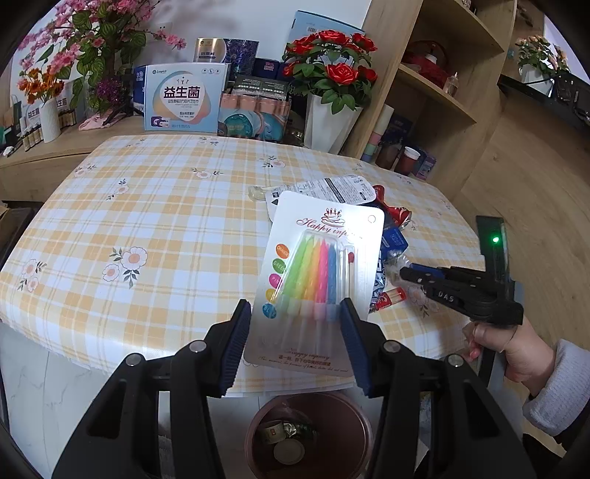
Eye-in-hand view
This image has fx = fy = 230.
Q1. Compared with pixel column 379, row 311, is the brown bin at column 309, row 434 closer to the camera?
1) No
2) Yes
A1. 1

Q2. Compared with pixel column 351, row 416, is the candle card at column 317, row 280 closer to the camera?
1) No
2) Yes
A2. 2

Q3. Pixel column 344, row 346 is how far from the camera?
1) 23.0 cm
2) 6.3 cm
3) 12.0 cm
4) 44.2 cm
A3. 3

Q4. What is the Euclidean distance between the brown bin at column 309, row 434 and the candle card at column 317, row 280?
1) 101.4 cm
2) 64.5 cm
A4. 2

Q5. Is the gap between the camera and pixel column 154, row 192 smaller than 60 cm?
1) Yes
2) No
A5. 1

